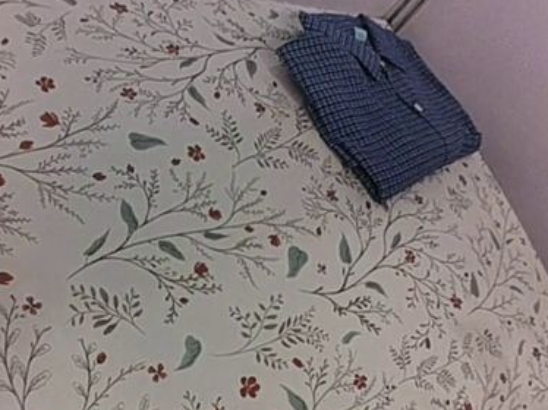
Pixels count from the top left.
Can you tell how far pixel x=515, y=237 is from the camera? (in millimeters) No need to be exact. 660 mm
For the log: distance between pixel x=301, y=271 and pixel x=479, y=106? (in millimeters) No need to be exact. 522 mm
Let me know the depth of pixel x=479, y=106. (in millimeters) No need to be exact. 768 mm
